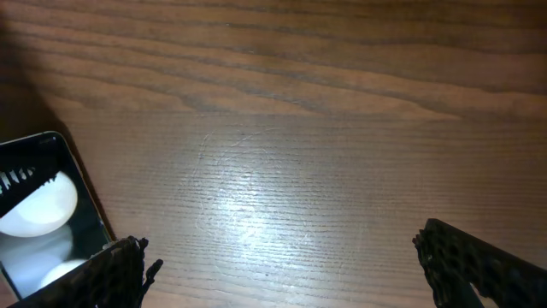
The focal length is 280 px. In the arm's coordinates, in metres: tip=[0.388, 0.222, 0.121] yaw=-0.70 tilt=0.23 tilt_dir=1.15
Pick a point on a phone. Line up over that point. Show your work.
Phone: at (54, 230)
Spot straight below the gripper: (281, 164)
Gap right in the image: about -0.190 m
Gap up in the image: about -0.060 m
Image right, in the arm's axes = (cos(yaw), sin(yaw)) = (cos(-0.70), sin(-0.70)) = (0.765, -0.644)
Image up, in the arm's axes = (-sin(yaw), cos(yaw)) = (0.644, 0.765)
Move = gap right * image right + gap up * image up = -0.190 * (0.765, -0.644) + (-0.060) * (0.644, 0.765) = (-0.184, 0.076) m
Target = tip + move = (0.388, 0.222) + (-0.184, 0.076) = (0.204, 0.298) m
Distance to move = sqrt((-0.184)^2 + 0.076^2) = 0.199 m
Lined up before moving (within 0.02 m)? 0.199 >= 0.02, so no
